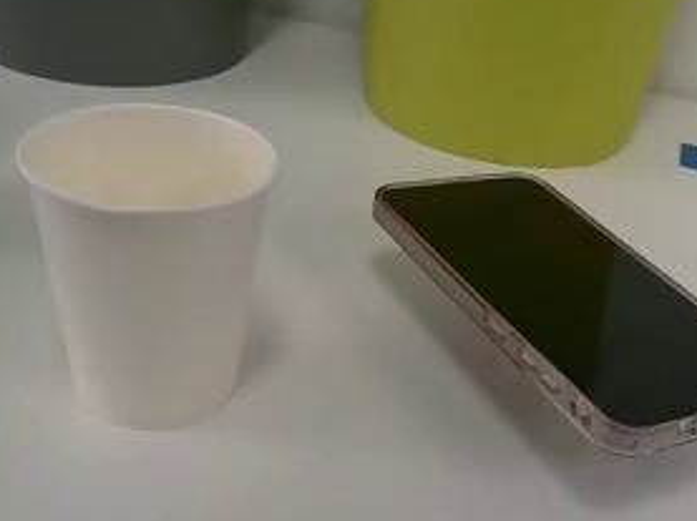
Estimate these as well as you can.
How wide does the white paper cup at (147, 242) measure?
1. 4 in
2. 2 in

2

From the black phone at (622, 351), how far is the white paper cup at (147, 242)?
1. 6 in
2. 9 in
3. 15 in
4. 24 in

1

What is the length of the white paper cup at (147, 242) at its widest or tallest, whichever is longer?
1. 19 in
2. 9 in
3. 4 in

3

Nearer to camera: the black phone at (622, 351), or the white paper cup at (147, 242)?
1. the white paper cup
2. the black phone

1

